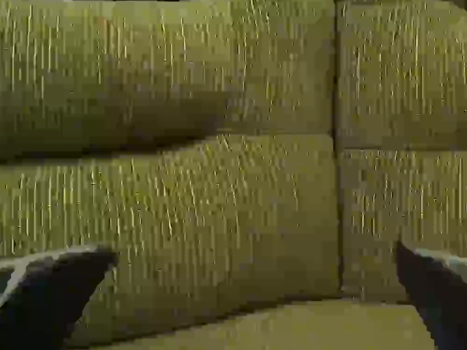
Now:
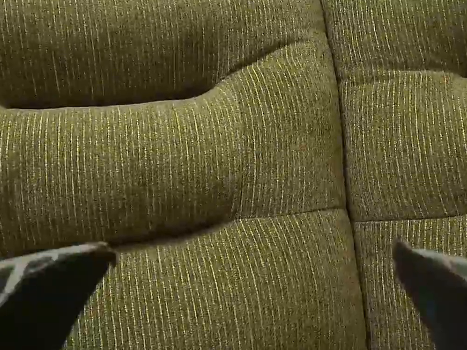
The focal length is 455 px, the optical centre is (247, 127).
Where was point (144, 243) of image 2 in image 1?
[117, 153]
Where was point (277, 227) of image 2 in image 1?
[262, 146]
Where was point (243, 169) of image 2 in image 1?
[229, 81]
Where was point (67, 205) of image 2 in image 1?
[35, 105]
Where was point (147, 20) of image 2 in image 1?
out of view
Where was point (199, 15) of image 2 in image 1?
out of view
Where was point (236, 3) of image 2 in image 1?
out of view
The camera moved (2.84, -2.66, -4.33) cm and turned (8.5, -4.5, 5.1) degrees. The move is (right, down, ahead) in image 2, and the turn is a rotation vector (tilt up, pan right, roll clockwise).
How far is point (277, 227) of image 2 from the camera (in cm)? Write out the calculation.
In image 1: (262, 146)
Lens distortion: small
With the camera's turn undone = (262, 146) rotated by (-8.5, 4.5, -5.1) degrees = (303, 212)
Parallax in x = 303 - 277 = 26 px
Pixels from centre = 303 - 247 = 56 px
Depth = (focal length * move right - pixels from centre * move ahead) / parallax = (455 * 2.84 - 56 * (-4.33)) / 26 = (1292.2 - (-242.48)) / 26 = 1534.68 / 26 = 59.0 cm
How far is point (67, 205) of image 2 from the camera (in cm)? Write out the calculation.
In image 1: (35, 105)
Lens distortion: too large to triangulate
Depth ~ 54.2 cm
